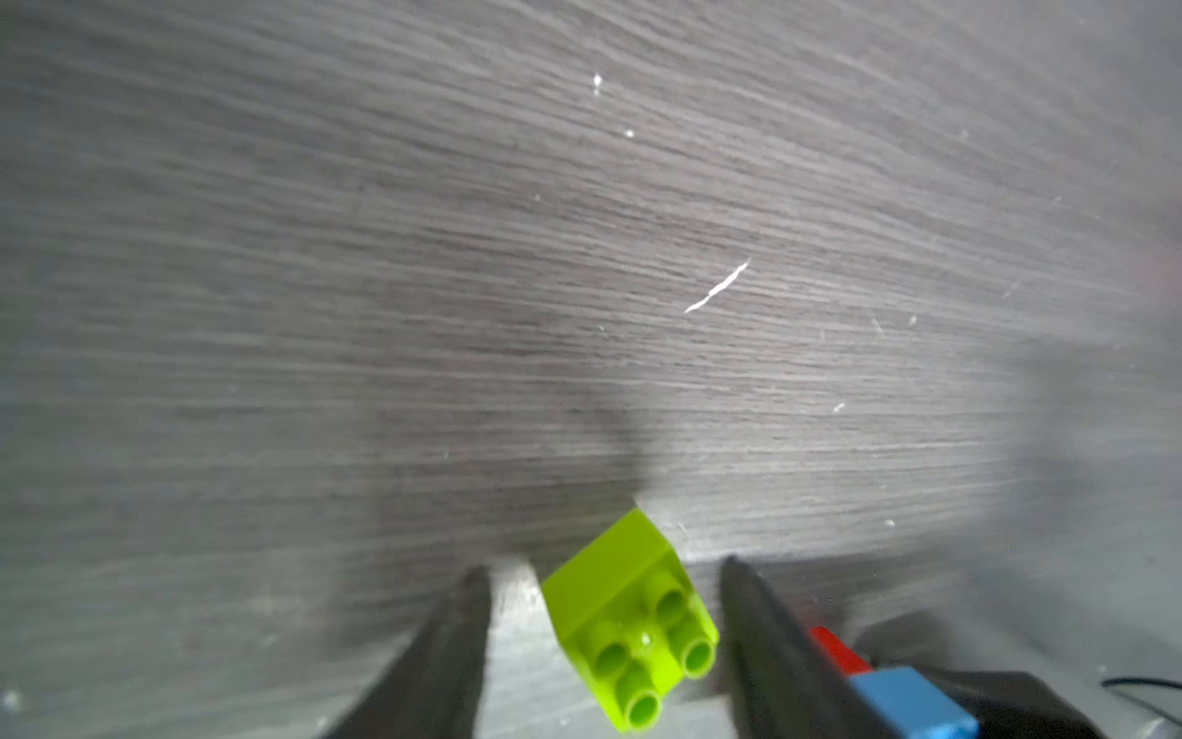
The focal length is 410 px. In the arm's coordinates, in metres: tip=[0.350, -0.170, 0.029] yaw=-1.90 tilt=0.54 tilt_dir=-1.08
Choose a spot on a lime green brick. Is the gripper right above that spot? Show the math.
Lime green brick: pixel (630, 634)
Where the gripper would land: (582, 560)
Gap right in the picture ≈ 0.004 m
Gap up in the picture ≈ -0.007 m
Picture right, in the arm's axes = (cos(yaw), sin(yaw)) = (cos(-1.90), sin(-1.90)) = (-0.323, -0.946)
Picture up, in the arm's axes = (-sin(yaw), cos(yaw)) = (0.946, -0.323)
Move = gap right × picture right + gap up × picture up = 0.004 × (-0.323, -0.946) + (-0.007) × (0.946, -0.323) = (-0.008, -0.002) m
Goal = tip + move = (0.350, -0.170) + (-0.008, -0.002) = (0.342, -0.172) m
Distance to move = √((-0.008)² + (-0.002)²) = 0.008 m
Lined up (within 0.02 m)? 0.008 < 0.02, so yes
